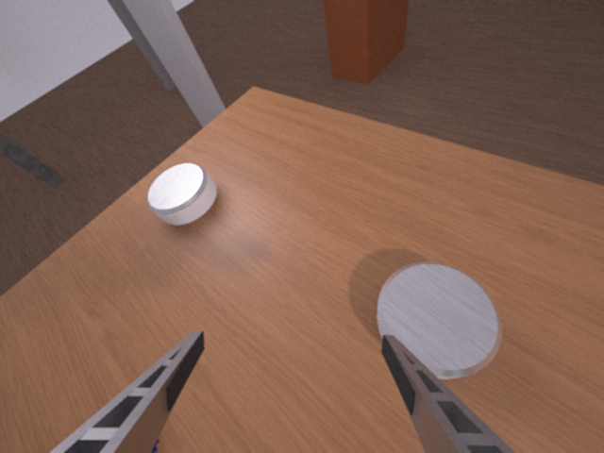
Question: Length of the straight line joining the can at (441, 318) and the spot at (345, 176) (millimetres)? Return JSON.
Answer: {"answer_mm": 197}

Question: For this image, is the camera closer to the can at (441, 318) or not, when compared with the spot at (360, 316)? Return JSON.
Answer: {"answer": true}

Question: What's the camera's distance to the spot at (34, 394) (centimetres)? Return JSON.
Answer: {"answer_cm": 26.9}

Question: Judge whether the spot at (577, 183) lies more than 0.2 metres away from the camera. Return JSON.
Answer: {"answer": true}

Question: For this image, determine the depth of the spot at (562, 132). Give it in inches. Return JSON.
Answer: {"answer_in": 49.1}

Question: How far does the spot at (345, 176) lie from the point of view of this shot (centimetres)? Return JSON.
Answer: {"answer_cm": 33.2}

